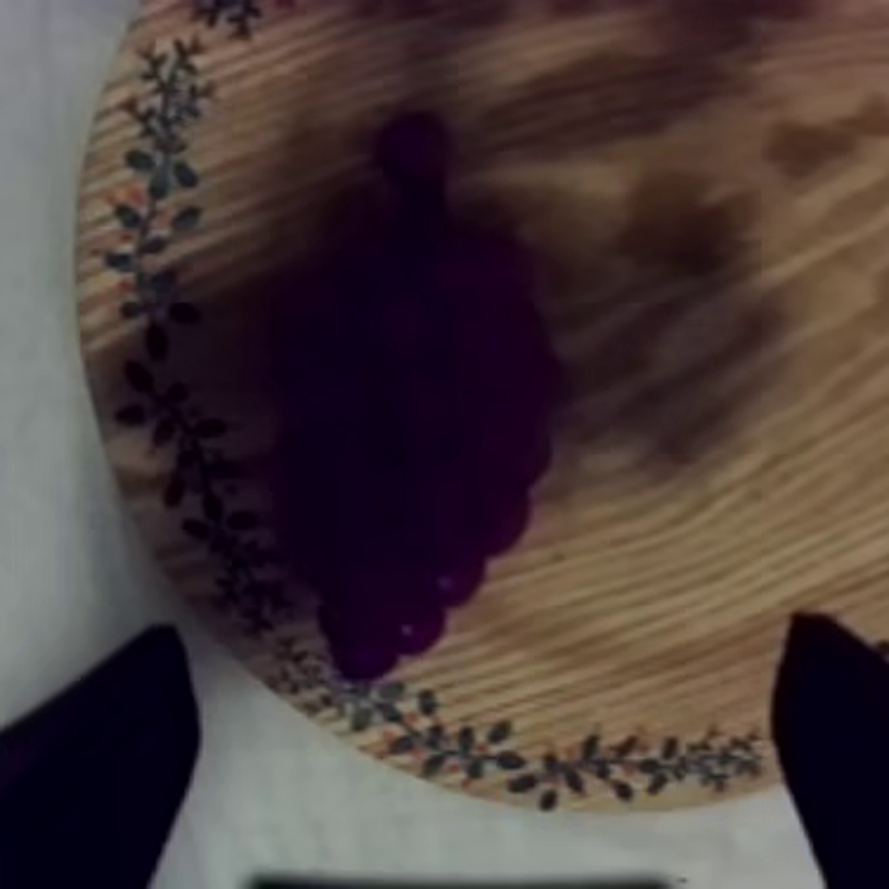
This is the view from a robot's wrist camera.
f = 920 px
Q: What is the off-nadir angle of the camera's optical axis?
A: approximately 15°
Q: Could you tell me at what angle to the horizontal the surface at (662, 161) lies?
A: approximately 1°
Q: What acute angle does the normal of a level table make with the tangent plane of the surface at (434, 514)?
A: approximately 77°
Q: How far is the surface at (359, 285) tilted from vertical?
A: approximately 59°
